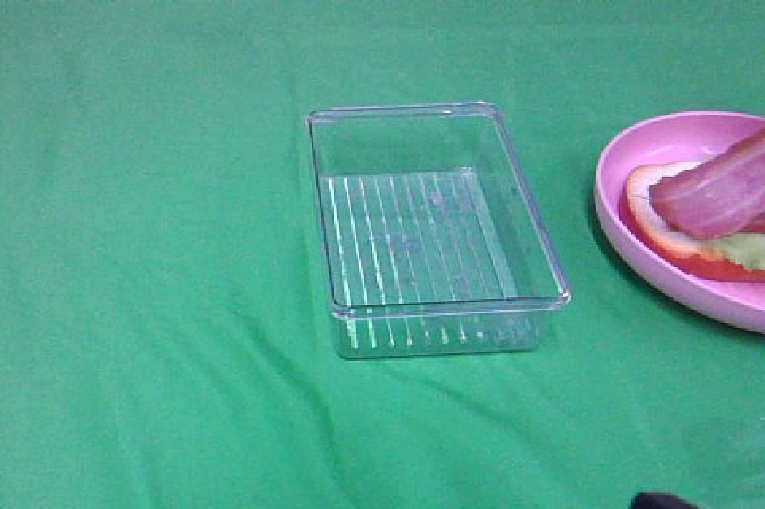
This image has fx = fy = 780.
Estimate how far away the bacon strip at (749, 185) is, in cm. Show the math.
True span: about 4.3 cm
Endpoints: (729, 149), (763, 210)
Apparent span = sqrt((763 - 729)^2 + (210 - 149)^2) = 70 px
Depth = focal length * true span / apparent span = 780 * 4.3 / 70 = 47.9 cm
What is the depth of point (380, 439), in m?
0.428
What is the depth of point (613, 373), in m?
0.461
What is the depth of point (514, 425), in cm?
43.6
